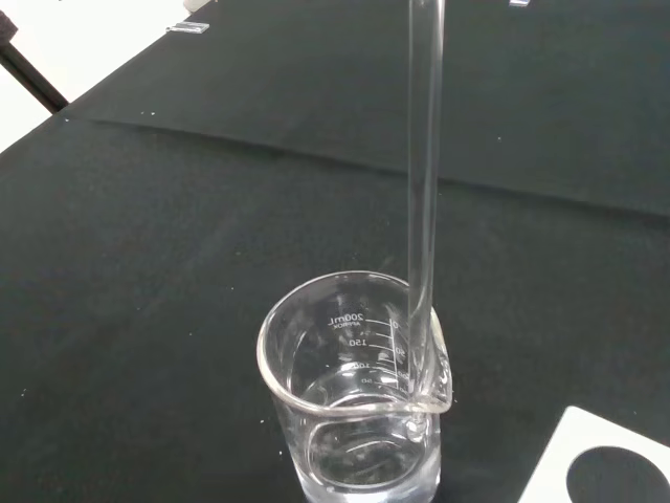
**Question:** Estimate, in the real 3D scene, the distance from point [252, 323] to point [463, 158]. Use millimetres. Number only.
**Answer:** 201

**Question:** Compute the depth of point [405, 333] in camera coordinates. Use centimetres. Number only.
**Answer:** 26.1

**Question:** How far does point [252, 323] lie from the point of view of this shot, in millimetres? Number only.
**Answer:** 374

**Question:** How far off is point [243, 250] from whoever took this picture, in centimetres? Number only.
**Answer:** 42.1

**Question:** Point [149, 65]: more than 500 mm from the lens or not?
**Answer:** Yes.

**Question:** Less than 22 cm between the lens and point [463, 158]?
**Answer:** No.

